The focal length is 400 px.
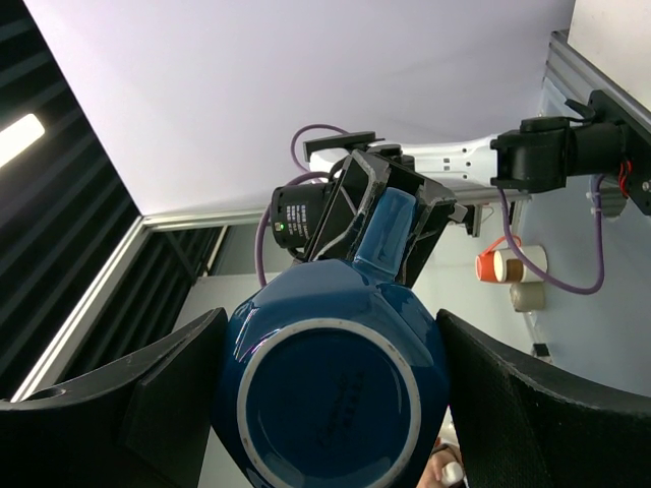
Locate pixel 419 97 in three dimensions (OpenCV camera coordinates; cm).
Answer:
(16.4, -29.3, 76.1)

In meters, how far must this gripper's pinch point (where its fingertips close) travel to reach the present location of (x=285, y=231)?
0.20

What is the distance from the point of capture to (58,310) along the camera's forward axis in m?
2.21

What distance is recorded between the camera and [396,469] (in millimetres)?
99

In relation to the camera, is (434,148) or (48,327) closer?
(434,148)

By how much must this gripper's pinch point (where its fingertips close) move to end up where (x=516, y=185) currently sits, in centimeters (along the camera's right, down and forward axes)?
(22.6, -9.8, 34.0)

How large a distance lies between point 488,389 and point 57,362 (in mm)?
819

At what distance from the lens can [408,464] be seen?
0.10 m

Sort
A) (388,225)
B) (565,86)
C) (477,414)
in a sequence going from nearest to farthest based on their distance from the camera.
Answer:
(477,414) < (388,225) < (565,86)

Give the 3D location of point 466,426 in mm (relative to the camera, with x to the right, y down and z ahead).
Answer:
(35, 46, 104)

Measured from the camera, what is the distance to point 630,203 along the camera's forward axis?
0.48m

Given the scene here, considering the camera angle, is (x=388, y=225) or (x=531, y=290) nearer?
(x=388, y=225)

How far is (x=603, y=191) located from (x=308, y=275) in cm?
55.9

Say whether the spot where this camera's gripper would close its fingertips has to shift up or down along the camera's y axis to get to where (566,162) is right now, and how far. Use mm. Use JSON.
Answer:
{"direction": "up", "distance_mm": 123}

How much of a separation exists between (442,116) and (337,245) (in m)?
0.67

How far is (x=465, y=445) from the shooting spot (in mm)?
105

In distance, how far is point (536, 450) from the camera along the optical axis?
0.07 meters

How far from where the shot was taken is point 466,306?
300.4cm

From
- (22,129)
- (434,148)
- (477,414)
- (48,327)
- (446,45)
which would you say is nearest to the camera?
(477,414)

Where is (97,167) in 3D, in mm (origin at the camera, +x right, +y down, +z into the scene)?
(-1532, -539, 2565)

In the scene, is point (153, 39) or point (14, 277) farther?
point (14, 277)

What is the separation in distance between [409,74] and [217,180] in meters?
0.48

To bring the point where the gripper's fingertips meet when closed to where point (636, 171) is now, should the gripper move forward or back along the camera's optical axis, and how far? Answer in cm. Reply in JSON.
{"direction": "forward", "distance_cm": 30.4}

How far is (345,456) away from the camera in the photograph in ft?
0.34

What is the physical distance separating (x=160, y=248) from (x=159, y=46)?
2.87 metres

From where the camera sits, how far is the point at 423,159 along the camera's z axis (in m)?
0.55

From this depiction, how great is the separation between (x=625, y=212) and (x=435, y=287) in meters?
2.76
